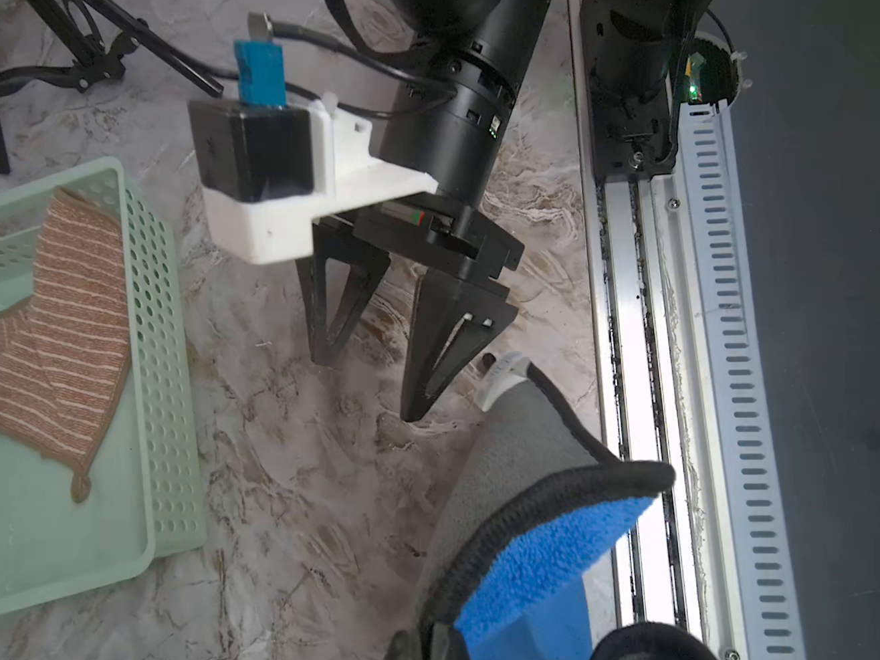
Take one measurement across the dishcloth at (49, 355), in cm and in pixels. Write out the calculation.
Actual size ≈ 21.8 cm
Endpoints: (22, 441), (97, 208)
Size in pixels = √((97 − 22)² + (441 − 208)²) = 245 px
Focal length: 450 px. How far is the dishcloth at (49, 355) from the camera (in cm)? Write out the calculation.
Depth = focal length × actual size / size in pixels = 450 × 21.8 / 245 = 40.0 cm
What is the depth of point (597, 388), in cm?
38.5
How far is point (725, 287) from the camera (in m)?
0.389
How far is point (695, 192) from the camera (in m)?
0.411
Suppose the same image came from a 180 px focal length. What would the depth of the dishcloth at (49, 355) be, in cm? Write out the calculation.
Depth = focal length × actual size / size in pixels = 180 × 21.8 / 245 = 16.0 cm
